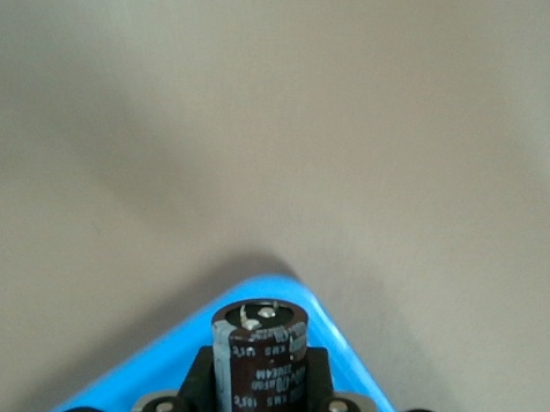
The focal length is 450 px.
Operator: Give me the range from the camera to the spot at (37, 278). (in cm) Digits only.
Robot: 29.8
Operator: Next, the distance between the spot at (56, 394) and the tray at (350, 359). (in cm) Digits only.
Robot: 20.4
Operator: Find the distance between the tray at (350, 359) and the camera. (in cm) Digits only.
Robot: 28.7
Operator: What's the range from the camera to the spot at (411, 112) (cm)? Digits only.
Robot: 30.4
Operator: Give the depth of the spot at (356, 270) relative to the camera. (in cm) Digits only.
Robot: 31.4
